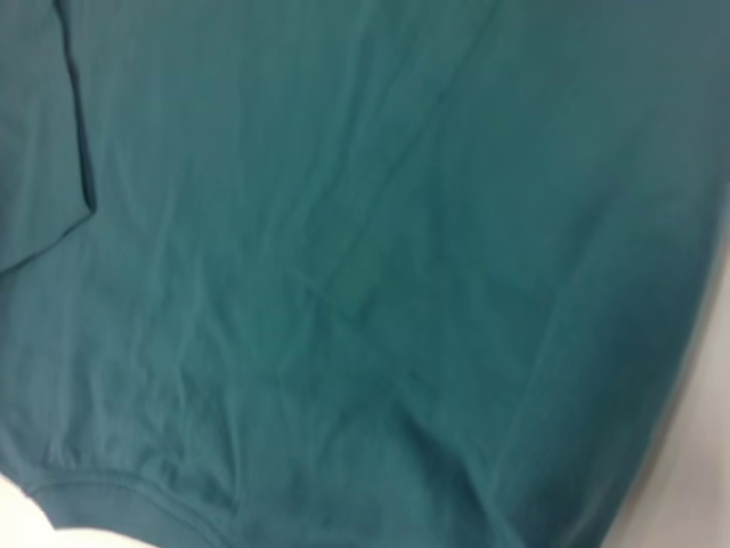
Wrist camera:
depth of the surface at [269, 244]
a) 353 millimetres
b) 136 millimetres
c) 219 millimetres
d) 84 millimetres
a
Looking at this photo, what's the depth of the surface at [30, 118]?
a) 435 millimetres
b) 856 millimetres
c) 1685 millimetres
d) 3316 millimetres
a
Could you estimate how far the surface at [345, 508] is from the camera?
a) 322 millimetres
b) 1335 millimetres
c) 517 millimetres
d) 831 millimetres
a
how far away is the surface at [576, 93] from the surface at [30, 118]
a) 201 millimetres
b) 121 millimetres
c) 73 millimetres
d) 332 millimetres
d
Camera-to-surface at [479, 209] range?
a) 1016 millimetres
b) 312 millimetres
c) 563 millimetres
b
